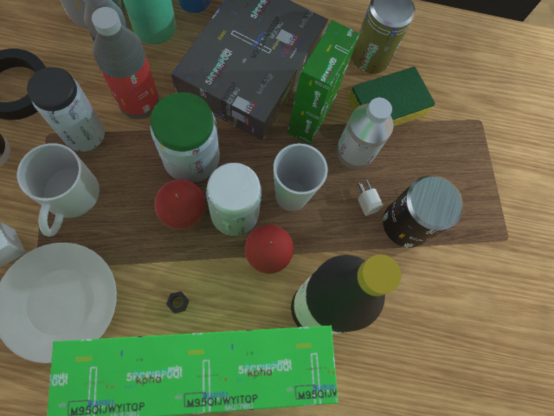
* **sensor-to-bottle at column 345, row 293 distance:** 16.0 in
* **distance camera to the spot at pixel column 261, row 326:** 24.5 in
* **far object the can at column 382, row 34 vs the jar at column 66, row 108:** The can
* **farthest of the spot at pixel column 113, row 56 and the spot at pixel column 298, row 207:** The spot at pixel column 298, row 207
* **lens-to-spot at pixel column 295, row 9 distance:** 27.9 in
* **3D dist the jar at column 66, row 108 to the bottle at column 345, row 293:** 16.3 in
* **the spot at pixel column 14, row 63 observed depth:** 27.6 in
